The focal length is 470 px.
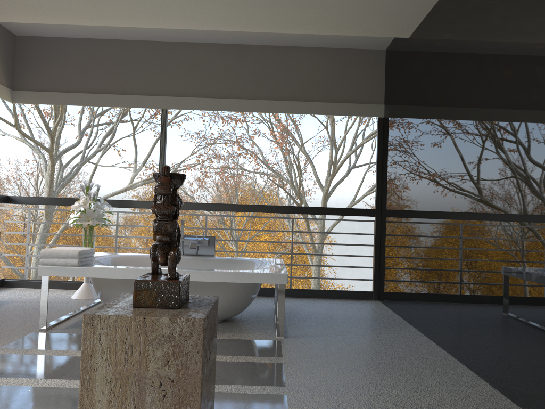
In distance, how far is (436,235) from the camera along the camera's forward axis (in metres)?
3.75

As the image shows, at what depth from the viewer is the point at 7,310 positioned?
434 centimetres

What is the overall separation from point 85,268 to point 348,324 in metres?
2.29

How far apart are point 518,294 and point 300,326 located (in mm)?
2011

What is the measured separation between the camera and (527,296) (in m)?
2.42

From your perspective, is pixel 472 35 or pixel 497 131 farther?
pixel 472 35

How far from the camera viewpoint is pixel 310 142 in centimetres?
766

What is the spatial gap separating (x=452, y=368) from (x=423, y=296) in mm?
978

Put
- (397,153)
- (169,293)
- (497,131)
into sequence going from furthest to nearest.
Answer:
(397,153) → (497,131) → (169,293)

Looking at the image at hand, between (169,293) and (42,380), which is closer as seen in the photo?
(169,293)

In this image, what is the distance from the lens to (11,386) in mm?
2498

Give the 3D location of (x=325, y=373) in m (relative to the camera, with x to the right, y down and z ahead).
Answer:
(0.33, 1.06, 2.90)

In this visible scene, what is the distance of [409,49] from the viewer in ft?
15.4

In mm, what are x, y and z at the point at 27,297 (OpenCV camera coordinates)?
(-2583, 1034, 4974)

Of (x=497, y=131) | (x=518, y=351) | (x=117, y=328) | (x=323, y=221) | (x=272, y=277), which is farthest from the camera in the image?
(x=323, y=221)

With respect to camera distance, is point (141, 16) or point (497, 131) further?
point (141, 16)

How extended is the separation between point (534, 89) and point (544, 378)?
4.71ft

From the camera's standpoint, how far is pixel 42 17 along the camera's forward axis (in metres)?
4.56

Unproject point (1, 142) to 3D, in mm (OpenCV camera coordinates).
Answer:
(-4333, -909, 7557)

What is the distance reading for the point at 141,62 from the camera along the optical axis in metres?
5.65

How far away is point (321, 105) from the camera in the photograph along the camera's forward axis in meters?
5.64

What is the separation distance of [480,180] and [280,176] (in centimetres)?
1621

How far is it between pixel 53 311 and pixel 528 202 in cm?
398
